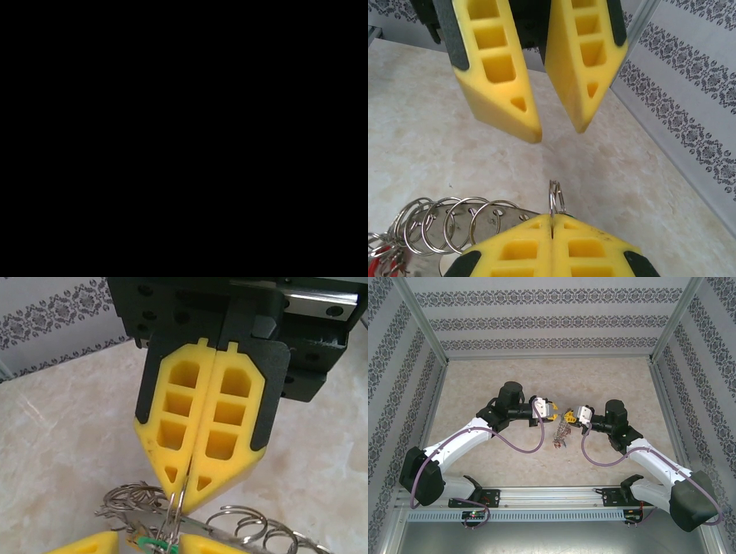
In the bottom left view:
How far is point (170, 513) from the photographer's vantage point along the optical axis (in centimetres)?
12.3

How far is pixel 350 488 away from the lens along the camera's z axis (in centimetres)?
33.1

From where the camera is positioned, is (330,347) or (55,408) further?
(55,408)

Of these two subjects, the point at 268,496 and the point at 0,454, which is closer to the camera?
the point at 268,496

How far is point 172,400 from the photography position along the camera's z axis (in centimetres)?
12.7

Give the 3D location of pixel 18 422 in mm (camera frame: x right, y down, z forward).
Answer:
(-309, 12, 579)

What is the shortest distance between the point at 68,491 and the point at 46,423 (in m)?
0.169

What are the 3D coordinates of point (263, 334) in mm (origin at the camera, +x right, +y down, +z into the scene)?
(28, -29, 123)

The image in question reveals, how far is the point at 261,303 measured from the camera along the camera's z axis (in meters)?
0.126

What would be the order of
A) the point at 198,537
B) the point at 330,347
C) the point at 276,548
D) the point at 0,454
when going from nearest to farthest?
the point at 198,537
the point at 330,347
the point at 276,548
the point at 0,454

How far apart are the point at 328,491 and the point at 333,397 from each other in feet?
0.412

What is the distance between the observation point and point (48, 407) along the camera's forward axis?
580 millimetres

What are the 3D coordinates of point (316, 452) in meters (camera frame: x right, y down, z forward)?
(0.141, 0.041, 0.366)

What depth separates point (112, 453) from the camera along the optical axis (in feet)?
1.491

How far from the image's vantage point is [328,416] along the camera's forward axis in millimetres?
393

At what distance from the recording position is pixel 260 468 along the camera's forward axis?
0.372 meters

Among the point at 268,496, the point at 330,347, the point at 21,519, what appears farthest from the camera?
the point at 21,519

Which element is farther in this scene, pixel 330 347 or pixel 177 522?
pixel 330 347

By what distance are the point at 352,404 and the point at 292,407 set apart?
0.210 ft

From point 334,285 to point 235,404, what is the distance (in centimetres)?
6.0

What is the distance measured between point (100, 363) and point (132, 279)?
512 millimetres

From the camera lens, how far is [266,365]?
0.399 ft

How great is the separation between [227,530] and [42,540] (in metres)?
0.234
